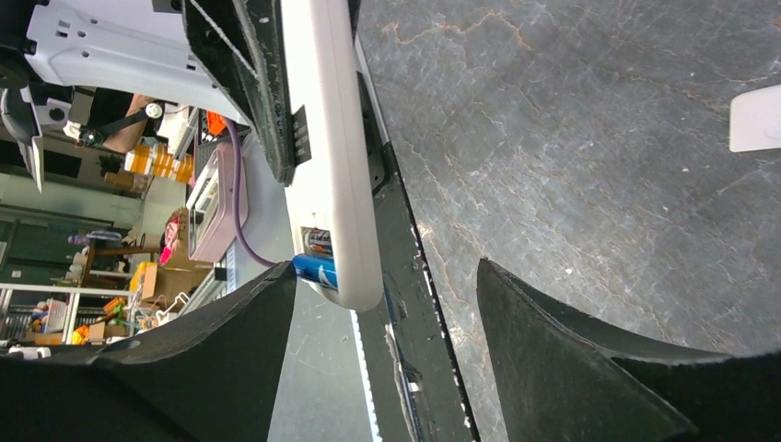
For the fingers to line up with the blue battery located at column 316, row 267, the hand should shift 2.5 cm to the left.
The dark battery located at column 316, row 237 lies to the gripper's left.
The remaining forward travel before the fingers are even with the dark battery located at column 316, row 237 is 0.7 cm.
From the lens, the blue battery located at column 316, row 267 is about 14.4 cm away.
